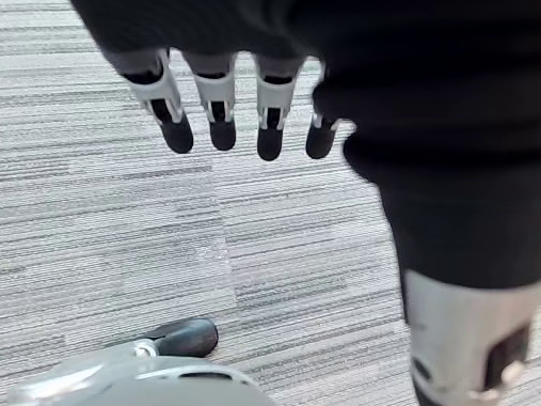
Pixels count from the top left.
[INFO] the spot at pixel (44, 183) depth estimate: 60.1 cm
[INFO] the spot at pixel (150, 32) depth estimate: 8.5 cm
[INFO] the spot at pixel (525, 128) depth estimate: 6.6 cm
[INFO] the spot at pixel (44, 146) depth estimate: 62.2 cm
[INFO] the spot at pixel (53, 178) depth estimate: 60.7 cm
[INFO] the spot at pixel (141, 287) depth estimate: 57.6 cm
